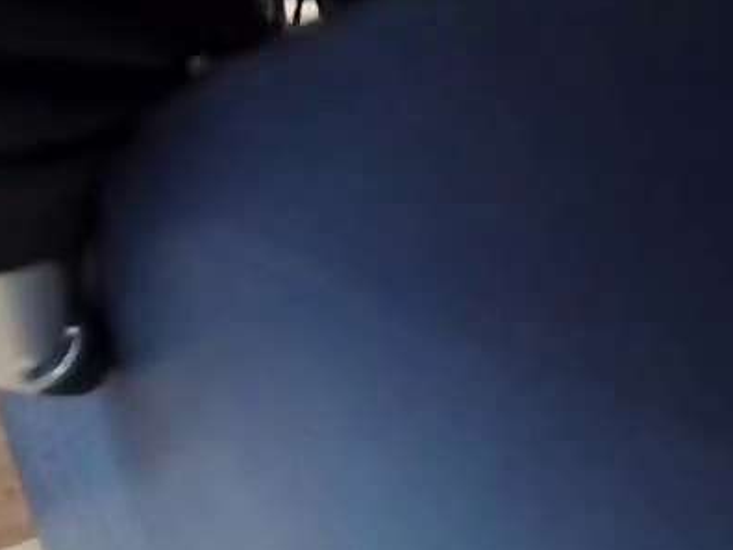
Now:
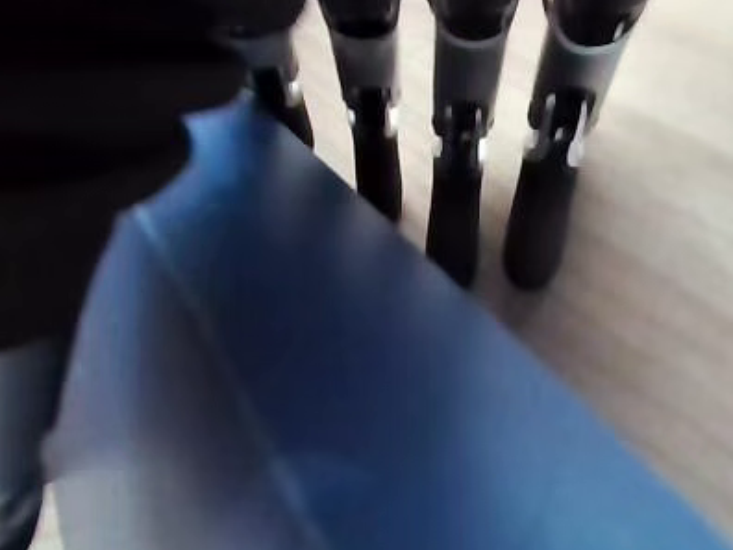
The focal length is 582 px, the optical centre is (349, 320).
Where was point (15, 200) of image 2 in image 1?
on the gripper
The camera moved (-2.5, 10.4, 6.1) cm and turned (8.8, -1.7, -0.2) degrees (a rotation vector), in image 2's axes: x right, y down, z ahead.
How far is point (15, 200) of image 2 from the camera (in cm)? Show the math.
Match in image 1: it moves with the camera, so can't triangulate
Estimated depth ~ 5.4 cm
